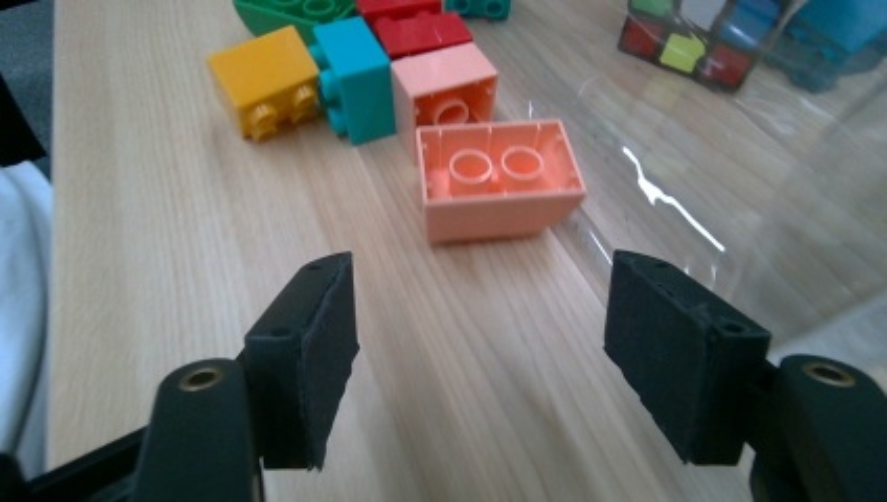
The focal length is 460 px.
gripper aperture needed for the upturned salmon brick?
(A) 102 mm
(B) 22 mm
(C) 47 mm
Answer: (C) 47 mm
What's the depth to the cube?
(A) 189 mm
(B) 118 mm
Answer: (A) 189 mm
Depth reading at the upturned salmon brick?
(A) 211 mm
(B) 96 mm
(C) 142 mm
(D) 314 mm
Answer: (C) 142 mm
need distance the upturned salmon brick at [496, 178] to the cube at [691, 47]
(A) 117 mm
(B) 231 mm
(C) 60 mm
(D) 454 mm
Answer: (A) 117 mm
